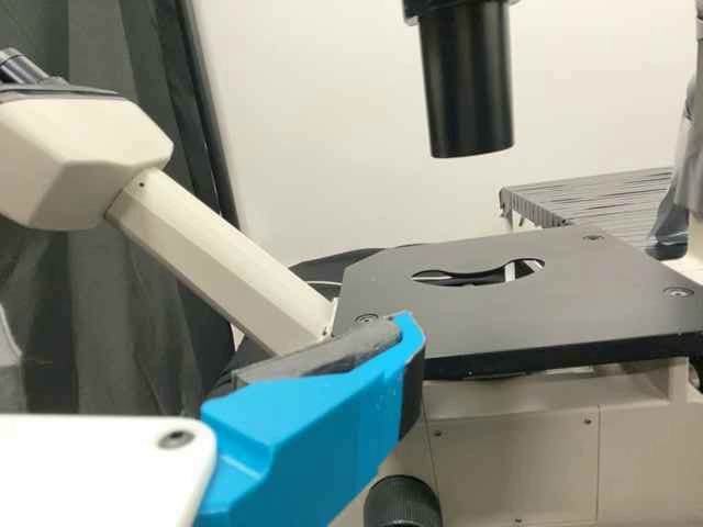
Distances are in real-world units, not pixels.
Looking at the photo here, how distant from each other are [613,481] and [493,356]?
0.12 meters

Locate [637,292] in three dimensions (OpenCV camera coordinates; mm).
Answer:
(146, 15, 247)

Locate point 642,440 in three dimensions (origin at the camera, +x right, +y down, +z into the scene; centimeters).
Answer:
(15.6, 9.5, 26.0)

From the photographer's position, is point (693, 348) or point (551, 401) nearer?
point (693, 348)

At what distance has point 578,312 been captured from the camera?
237 millimetres

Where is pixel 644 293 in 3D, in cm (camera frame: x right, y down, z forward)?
(14.8, 1.5, 24.5)

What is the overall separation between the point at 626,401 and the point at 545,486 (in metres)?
0.07

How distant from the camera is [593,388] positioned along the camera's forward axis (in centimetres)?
27.0

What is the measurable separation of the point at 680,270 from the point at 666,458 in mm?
105

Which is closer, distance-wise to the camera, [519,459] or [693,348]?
[693,348]

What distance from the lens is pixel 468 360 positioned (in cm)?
21.6

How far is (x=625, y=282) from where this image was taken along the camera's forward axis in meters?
0.26

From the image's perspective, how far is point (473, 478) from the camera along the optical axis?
10.85 inches

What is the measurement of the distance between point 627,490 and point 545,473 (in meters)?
0.05

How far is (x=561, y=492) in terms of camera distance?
0.27 m

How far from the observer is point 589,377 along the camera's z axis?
27.8 centimetres

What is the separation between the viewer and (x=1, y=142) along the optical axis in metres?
0.28

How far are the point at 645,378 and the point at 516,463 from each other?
0.283 feet

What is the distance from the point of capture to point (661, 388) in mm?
259

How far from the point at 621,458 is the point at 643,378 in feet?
0.15

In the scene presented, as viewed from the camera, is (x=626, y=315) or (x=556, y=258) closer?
(x=626, y=315)
